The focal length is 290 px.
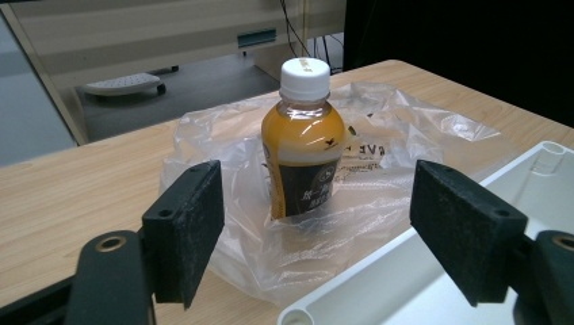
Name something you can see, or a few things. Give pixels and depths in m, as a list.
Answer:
- bottle (305, 148): 0.183 m

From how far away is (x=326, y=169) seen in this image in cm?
19.9

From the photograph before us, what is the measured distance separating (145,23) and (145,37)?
5.3 cm

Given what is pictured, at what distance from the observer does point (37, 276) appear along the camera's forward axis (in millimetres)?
247

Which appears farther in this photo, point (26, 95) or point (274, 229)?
point (26, 95)

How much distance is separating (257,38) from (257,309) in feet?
4.708

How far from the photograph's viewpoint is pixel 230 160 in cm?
24.3

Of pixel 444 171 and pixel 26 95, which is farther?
pixel 26 95

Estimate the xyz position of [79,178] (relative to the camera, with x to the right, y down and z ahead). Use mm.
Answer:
(-244, 18, 342)

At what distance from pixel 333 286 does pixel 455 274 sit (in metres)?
0.091

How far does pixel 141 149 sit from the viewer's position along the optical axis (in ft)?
1.261

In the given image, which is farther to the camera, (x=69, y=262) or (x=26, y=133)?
(x=26, y=133)

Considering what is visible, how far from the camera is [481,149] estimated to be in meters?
0.286

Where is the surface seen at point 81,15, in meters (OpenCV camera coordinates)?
(-0.742, -0.532, 1.052)

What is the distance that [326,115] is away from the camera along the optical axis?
0.187 meters

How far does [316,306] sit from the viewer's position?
15.8 centimetres

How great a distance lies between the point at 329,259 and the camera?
16.8 centimetres

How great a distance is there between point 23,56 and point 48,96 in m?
0.154
